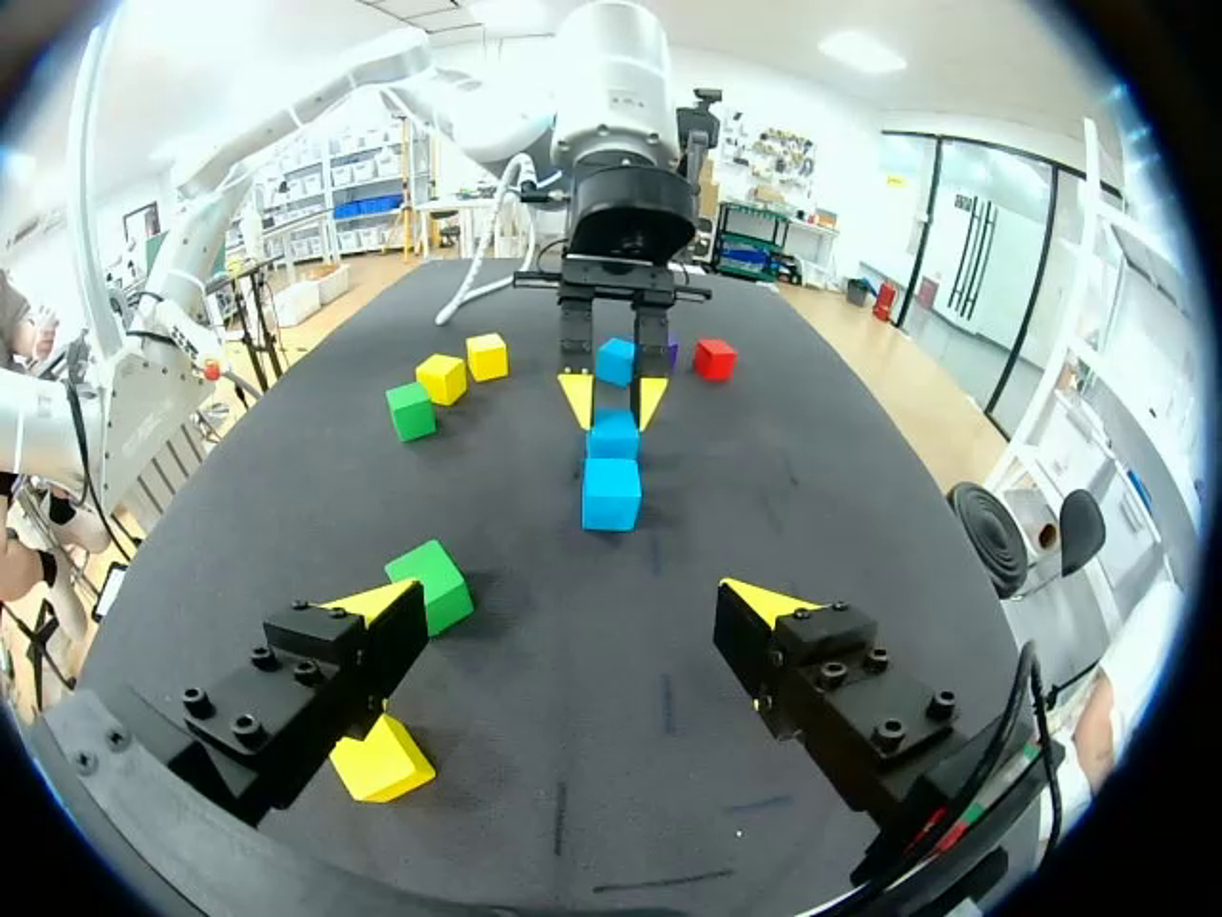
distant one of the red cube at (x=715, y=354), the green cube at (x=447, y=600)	the red cube
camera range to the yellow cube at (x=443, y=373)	30 cm
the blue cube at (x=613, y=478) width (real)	3 cm
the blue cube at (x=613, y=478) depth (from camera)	22 cm
